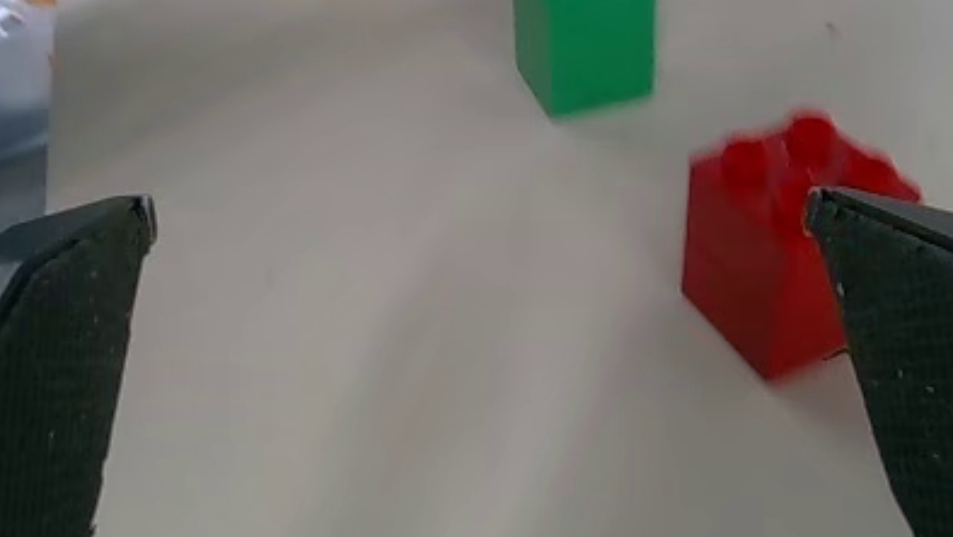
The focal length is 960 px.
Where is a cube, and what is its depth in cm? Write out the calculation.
Pixel: (586, 1)
Edge pixels: (516, 25), (654, 25)
Span in the image = 654 - 516 = 138 px
Physical span ≈ 3.9 cm
Distance from the camera = focal length * physical span / span in the image = 960 * 3.9 / 138 = 27.1 cm
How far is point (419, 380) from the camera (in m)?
0.196
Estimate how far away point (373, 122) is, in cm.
27.9
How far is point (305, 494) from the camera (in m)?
0.176
